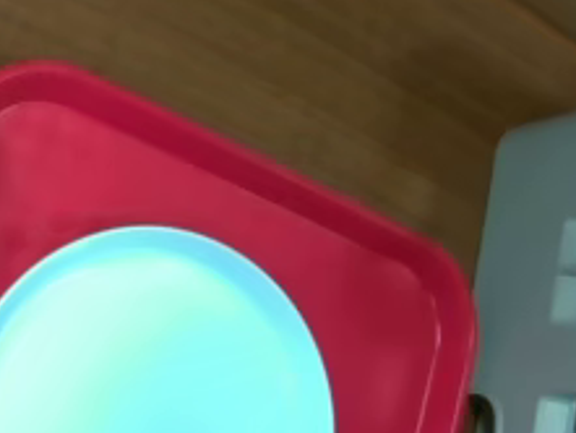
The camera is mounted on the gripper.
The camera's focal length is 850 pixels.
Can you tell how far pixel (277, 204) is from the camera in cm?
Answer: 44.6 cm
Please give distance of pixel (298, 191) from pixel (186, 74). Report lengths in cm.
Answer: 8.2 cm
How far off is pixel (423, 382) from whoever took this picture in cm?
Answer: 47.9 cm
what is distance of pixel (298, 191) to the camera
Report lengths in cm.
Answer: 44.3 cm
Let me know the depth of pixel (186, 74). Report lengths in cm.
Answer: 43.6 cm
